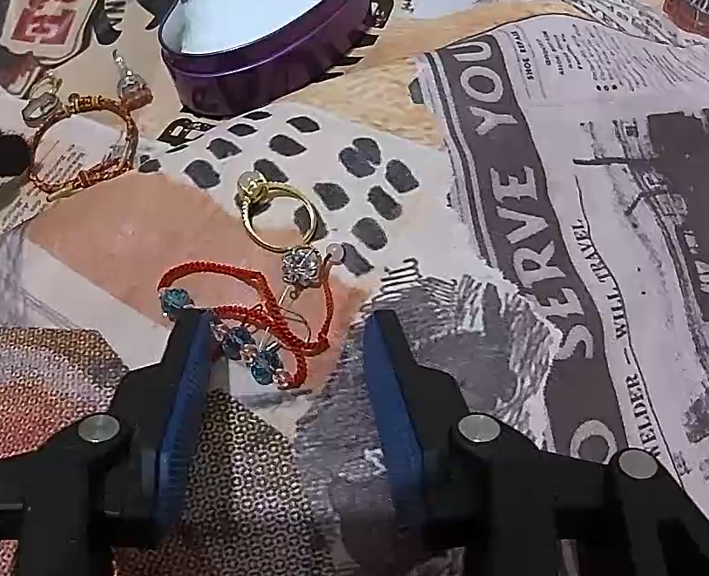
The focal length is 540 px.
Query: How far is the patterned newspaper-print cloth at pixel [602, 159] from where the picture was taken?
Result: 17.1 cm.
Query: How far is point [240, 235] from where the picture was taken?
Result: 14.7 cm.
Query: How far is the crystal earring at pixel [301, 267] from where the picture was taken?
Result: 14.3 cm.
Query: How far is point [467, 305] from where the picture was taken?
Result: 13.9 cm.
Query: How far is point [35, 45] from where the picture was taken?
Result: 25.4 cm.
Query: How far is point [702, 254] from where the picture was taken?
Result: 15.8 cm.
